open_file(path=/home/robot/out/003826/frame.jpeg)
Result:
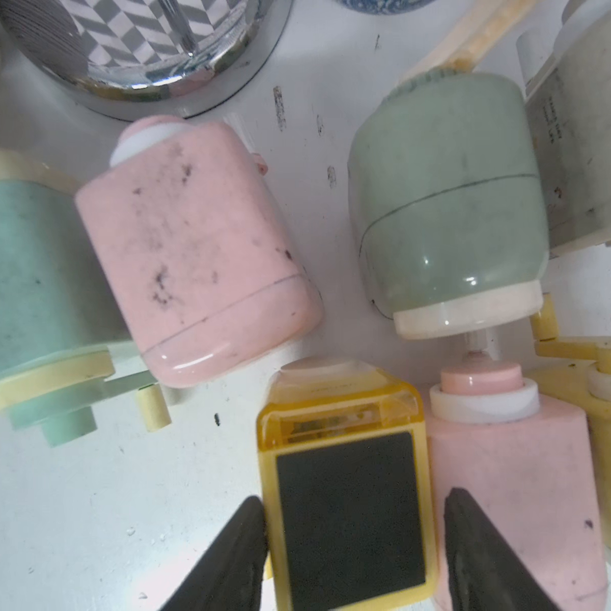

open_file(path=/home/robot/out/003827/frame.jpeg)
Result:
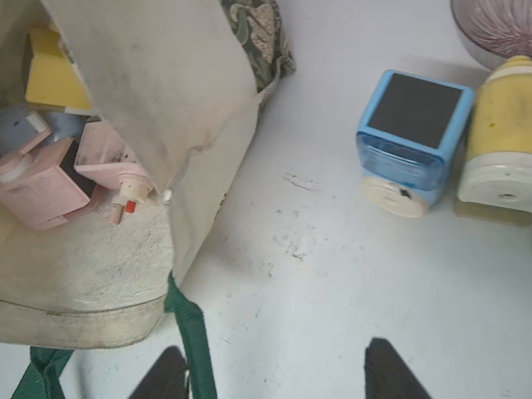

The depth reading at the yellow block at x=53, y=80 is 34.0cm.
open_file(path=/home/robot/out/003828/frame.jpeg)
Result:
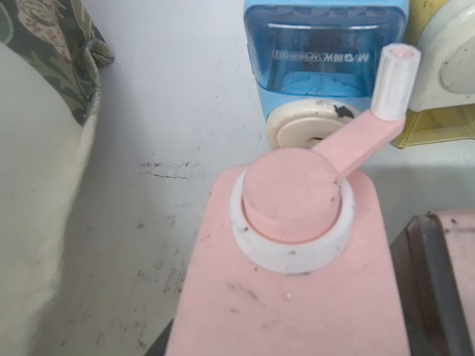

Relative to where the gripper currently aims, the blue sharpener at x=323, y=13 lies 1.9cm right and 7.4cm up.
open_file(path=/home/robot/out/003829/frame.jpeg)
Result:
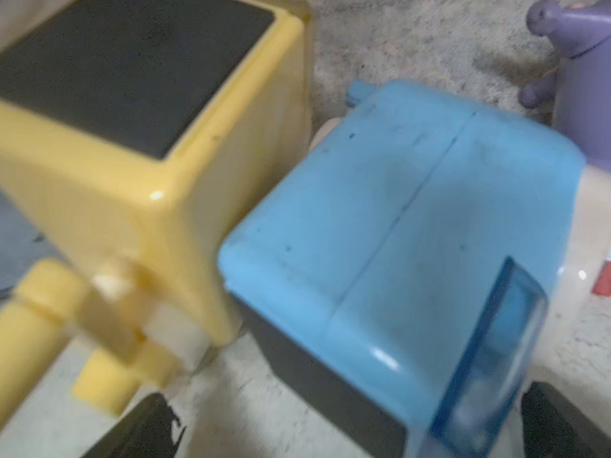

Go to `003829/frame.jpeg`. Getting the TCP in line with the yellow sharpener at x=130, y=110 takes 3.6cm left and 6.7cm up.
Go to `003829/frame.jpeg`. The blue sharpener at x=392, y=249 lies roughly 4.5cm from the fingertips.
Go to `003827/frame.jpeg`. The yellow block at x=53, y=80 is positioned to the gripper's left.
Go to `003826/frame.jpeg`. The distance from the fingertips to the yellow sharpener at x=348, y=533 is 0.8cm.
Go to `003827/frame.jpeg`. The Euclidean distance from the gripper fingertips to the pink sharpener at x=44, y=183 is 31.9cm.
